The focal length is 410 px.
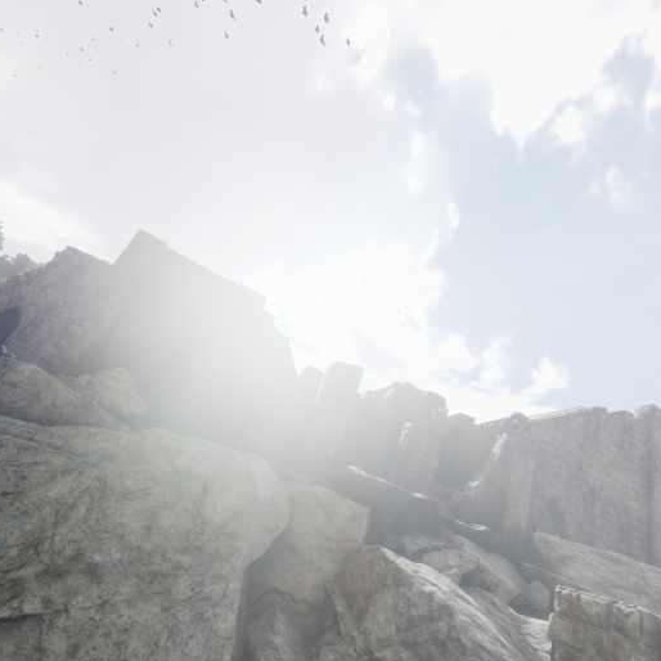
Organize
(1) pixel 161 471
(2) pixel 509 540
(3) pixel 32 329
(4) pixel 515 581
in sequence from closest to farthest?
(1) pixel 161 471, (4) pixel 515 581, (2) pixel 509 540, (3) pixel 32 329

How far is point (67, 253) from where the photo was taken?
30.5 meters

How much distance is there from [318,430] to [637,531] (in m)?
18.6

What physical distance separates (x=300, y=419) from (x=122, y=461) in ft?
25.9

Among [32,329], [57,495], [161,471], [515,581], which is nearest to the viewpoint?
[57,495]

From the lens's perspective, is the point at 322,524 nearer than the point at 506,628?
No

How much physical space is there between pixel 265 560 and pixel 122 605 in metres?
3.28

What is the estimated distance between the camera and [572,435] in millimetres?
23085

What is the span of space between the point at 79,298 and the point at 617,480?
3618cm

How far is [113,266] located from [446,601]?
15.3m

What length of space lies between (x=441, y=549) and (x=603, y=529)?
14.4m

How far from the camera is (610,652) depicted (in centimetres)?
546

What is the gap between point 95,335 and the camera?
14.9 m

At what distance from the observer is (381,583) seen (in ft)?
32.3

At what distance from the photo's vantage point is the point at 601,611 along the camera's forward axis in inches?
226

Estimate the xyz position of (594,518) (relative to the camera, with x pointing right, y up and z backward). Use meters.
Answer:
(13.34, -9.50, -22.03)

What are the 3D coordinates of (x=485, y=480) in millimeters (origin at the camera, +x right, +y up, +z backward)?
(7200, -6967, -20024)

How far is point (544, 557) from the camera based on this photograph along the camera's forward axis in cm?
1756

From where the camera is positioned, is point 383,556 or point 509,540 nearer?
point 383,556

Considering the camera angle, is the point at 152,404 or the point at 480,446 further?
the point at 480,446

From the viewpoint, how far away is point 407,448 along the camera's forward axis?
19.1 meters

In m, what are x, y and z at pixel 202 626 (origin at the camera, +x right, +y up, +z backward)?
(-2.57, -5.89, -8.48)

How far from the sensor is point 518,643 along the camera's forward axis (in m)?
9.89
